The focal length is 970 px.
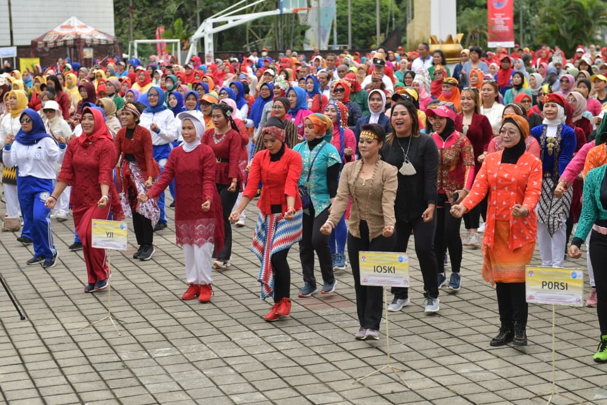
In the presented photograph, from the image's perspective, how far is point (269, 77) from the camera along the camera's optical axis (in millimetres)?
17849

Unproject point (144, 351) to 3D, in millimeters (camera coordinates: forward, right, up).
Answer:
(7921, -1297, -1215)

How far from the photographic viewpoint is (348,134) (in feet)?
36.1

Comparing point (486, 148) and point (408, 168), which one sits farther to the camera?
point (486, 148)

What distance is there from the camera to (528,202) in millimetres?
7487

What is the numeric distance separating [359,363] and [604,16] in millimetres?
45594

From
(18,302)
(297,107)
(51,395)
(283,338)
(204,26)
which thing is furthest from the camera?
(204,26)

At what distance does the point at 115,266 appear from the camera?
37.1 feet

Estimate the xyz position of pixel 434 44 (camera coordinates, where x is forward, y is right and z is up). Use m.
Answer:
(26.31, 3.56, 4.28)

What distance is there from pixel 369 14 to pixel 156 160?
5928 centimetres

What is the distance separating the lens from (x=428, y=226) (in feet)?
28.3

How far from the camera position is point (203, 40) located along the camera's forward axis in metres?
59.9

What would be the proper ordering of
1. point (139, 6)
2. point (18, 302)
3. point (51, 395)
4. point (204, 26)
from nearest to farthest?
point (51, 395), point (18, 302), point (204, 26), point (139, 6)

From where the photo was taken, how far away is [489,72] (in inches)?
831

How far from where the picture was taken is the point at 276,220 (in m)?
8.79

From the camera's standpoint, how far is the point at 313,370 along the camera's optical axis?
732cm

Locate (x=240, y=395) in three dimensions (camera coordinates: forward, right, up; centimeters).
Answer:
(680, -44, -135)

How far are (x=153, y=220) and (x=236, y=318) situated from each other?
3.06m

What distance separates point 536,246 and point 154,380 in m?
6.21

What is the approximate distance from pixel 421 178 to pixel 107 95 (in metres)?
10.8

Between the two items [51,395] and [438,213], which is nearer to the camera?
[51,395]

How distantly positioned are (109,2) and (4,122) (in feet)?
132

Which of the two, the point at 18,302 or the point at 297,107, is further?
the point at 297,107
